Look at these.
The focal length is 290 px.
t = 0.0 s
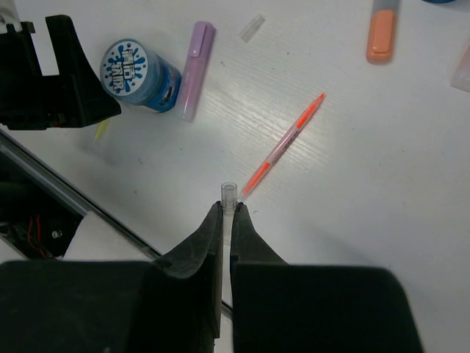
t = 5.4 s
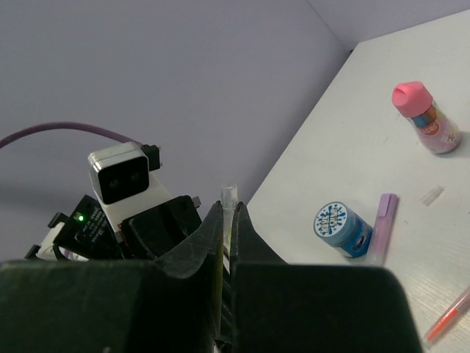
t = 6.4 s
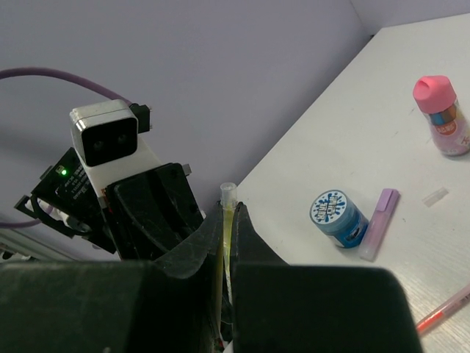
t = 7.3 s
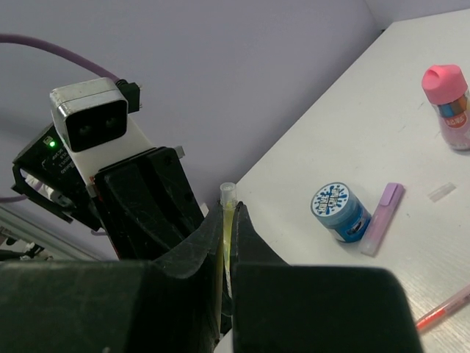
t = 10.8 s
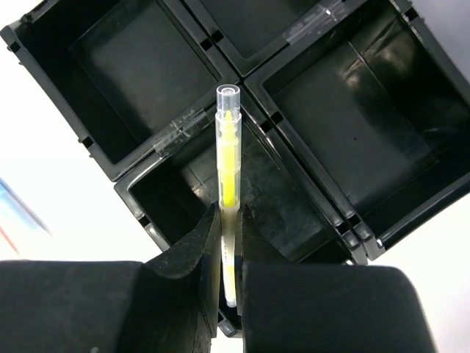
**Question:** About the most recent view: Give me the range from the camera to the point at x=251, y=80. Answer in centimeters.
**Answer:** 19.6 cm.

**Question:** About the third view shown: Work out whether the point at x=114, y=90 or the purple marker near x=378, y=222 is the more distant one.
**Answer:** The point at x=114, y=90.

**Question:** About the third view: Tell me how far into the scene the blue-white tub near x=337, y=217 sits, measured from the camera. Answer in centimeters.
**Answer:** 40.3 cm.

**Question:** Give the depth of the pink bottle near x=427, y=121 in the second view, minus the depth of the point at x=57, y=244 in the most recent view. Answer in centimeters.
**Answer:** 9.7 cm.

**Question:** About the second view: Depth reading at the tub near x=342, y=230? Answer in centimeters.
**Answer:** 41.1 cm.

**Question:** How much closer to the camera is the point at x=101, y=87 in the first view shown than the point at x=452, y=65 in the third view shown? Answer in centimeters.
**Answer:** 21.5 cm.

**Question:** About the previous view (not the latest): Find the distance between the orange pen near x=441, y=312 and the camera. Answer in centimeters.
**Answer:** 29.9 cm.

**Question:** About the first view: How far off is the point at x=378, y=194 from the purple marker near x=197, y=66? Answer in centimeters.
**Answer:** 24.1 cm.

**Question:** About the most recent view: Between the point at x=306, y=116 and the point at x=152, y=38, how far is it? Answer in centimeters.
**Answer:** 16.7 cm.

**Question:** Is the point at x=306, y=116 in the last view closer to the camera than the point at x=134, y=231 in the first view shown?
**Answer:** Yes.

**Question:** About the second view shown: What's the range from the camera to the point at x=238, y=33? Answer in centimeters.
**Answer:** 75.4 cm.

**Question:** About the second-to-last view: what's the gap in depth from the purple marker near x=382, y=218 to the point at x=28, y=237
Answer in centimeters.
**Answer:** 27.0 cm.

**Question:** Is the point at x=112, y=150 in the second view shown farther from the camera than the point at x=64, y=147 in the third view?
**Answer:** No.

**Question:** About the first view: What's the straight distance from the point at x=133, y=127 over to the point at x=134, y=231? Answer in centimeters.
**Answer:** 13.3 cm.

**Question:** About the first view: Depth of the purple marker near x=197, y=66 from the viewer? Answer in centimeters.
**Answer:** 33.3 cm.

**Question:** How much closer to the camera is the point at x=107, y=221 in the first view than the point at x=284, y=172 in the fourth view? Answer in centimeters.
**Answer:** 27.7 cm.

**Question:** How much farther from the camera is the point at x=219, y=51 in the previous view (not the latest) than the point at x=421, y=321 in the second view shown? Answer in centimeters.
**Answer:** 36.7 cm.

